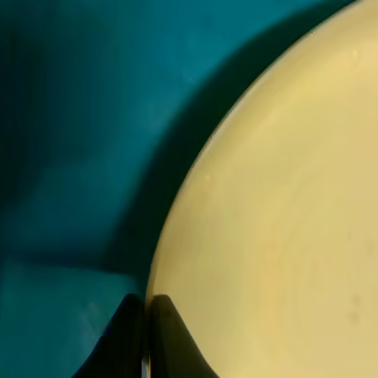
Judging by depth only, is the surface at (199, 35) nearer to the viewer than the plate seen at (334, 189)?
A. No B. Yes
B.
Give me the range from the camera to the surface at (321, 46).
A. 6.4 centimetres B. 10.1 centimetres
B.
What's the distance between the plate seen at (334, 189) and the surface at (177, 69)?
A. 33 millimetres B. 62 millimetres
B.
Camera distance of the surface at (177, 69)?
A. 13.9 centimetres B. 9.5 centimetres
B.
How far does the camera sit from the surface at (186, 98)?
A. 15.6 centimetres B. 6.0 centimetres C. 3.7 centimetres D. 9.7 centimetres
D.
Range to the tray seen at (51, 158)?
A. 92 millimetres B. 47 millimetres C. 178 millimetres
A.
